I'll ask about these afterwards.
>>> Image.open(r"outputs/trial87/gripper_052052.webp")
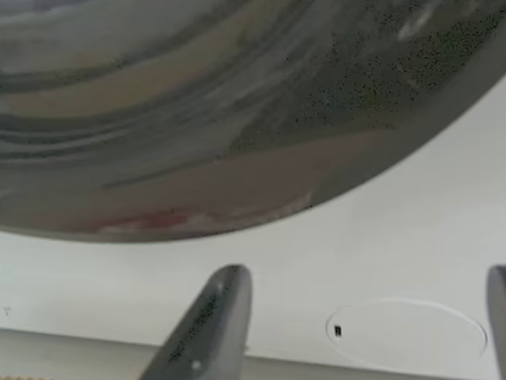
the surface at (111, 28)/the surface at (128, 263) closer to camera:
the surface at (111, 28)
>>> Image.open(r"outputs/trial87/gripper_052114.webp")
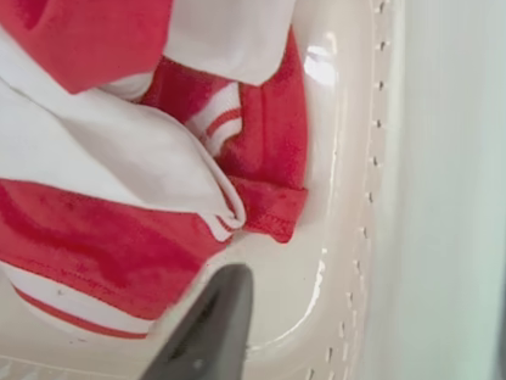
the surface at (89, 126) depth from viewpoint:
206 mm
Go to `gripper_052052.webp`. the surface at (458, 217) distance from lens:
301 mm
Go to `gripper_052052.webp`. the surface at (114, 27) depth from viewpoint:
264 mm
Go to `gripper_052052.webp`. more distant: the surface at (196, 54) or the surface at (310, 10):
the surface at (196, 54)
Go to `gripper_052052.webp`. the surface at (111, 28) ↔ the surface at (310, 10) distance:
95 mm
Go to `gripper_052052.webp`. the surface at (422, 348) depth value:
404 mm
